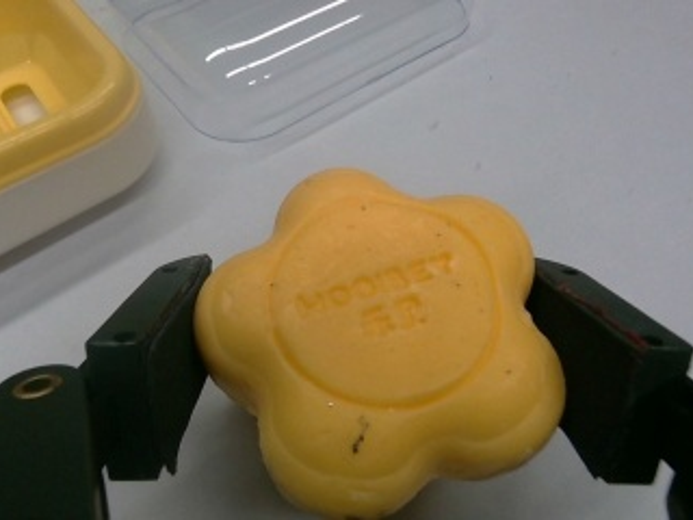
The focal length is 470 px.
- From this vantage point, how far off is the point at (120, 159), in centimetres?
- approximately 12.6 centimetres
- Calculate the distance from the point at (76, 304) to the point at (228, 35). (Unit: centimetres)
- approximately 12.6 centimetres
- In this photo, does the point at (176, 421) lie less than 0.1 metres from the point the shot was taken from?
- yes
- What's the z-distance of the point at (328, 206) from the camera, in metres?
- approximately 0.076 metres
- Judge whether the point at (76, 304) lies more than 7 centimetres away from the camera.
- yes
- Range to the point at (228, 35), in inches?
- approximately 7.5 inches
